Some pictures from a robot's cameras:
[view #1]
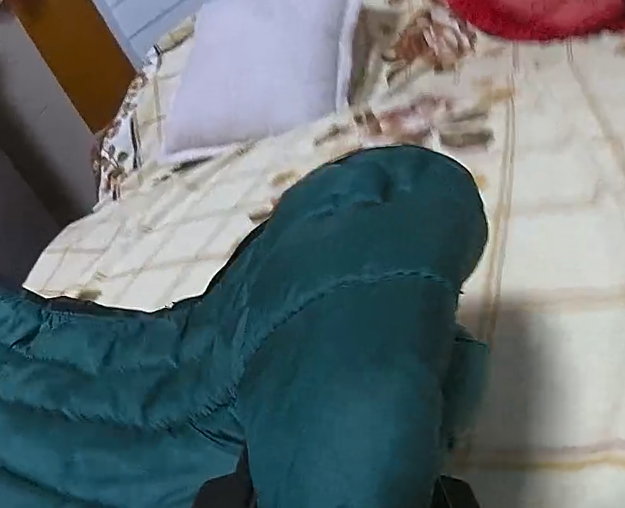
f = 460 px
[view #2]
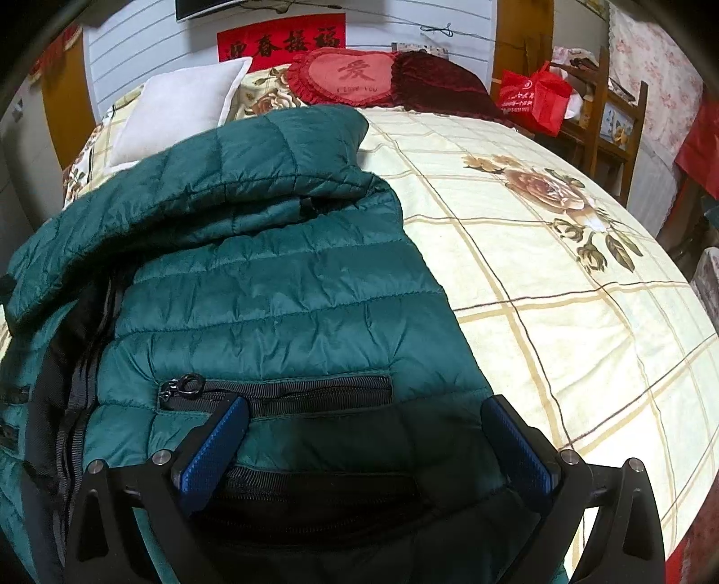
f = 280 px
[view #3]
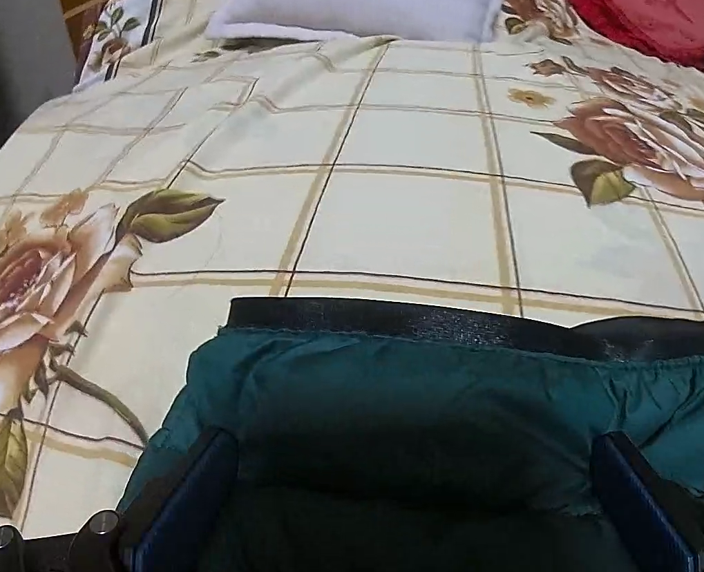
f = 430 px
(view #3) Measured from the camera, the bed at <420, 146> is 0.28 m away.
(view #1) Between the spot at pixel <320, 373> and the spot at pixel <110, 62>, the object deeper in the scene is the spot at pixel <110, 62>.
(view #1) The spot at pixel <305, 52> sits 0.74 m from the camera.
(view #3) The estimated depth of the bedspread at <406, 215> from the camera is 0.23 m.
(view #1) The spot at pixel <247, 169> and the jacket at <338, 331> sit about 0.59 m from each other.
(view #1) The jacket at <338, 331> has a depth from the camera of 0.10 m.
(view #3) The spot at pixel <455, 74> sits 0.37 m from the camera.
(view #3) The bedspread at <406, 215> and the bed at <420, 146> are 0.08 m apart.
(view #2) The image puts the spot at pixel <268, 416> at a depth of 0.10 m.
